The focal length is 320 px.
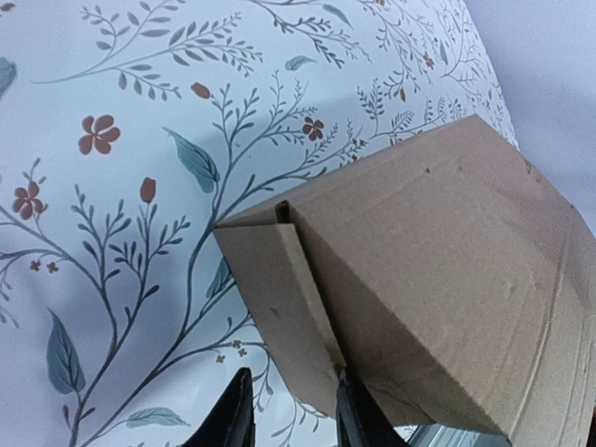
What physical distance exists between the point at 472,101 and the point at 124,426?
414mm

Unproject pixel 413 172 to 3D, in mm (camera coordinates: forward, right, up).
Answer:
(112, 44, 17)

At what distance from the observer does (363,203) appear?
94 millimetres

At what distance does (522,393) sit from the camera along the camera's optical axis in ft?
0.214

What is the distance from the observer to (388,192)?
101 millimetres

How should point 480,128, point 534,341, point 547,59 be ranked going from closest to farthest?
point 534,341 < point 480,128 < point 547,59

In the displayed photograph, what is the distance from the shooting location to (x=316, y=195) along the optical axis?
0.299 ft

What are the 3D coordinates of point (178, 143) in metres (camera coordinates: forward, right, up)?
(0.120, -0.047, 0.030)

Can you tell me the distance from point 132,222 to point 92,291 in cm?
3.0

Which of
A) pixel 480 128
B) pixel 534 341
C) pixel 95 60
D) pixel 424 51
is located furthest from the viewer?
pixel 424 51

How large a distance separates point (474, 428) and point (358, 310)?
4.9cm

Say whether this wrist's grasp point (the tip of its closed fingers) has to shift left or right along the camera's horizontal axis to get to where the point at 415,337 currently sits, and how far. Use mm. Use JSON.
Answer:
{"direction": "right", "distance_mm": 29}

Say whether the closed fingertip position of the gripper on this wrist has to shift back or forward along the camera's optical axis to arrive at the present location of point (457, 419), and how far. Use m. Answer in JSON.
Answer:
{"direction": "back", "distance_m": 0.025}

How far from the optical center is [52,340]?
0.085 m

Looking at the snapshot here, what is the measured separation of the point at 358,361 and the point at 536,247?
9.0 cm

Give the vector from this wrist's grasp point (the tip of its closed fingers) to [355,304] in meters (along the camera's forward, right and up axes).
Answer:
(-0.011, 0.016, 0.030)

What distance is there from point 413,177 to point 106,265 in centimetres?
11.6

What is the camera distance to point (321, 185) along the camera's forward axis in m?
0.095

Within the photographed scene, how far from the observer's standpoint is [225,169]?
0.132 m

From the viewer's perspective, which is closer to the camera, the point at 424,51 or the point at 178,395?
the point at 178,395

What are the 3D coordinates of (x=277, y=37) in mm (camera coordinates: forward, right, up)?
(153, -10, 98)

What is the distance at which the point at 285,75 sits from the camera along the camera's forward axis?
0.506 ft

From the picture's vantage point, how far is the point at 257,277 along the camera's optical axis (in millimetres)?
109

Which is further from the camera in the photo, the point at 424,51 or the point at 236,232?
the point at 424,51

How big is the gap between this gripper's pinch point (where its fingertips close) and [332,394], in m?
0.024

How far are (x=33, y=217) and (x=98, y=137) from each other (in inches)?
1.50

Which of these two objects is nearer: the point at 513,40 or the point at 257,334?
the point at 257,334
